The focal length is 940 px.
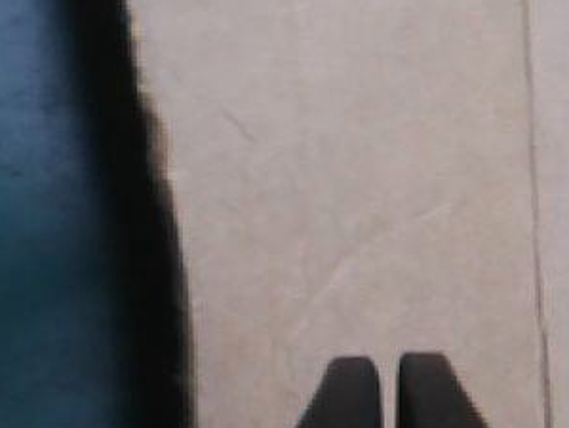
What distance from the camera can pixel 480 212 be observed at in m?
0.213

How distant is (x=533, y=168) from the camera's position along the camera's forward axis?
0.219m

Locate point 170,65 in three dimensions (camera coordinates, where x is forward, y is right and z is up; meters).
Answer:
(0.177, -0.021, 0.028)

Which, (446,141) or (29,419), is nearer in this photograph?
(29,419)

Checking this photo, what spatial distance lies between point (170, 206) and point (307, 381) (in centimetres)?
4.8

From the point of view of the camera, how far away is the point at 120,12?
17.2 cm

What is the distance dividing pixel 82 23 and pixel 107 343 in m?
0.058

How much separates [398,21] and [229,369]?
80 mm

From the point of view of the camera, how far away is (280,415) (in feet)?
0.642

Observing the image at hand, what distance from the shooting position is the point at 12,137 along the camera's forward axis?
16.7 cm

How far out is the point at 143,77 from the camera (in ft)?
0.575

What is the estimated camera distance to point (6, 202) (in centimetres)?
16.8

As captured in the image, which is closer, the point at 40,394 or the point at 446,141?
the point at 40,394

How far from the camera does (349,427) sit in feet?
0.317

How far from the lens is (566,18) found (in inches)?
8.60

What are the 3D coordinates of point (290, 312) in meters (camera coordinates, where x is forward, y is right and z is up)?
(0.194, 0.001, -0.020)

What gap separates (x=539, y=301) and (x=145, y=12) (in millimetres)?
116

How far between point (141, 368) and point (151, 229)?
0.026 meters

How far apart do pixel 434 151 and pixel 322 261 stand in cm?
3.6

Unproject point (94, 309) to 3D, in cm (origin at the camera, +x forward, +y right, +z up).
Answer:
(17.6, -3.4, -1.7)
